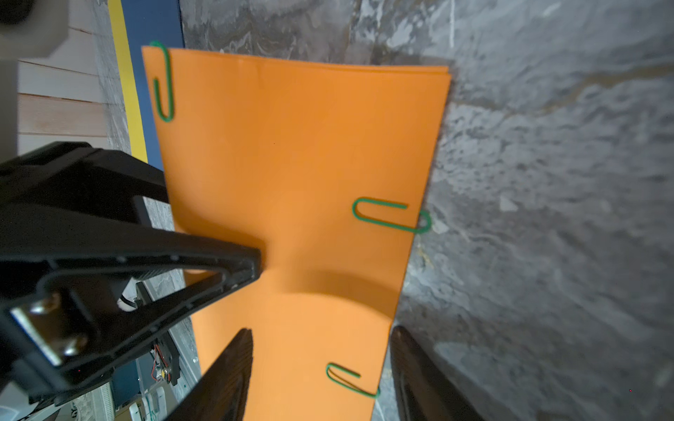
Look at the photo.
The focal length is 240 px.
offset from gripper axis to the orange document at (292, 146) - left: 1 cm, up: 7 cm
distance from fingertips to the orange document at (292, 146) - 7 cm
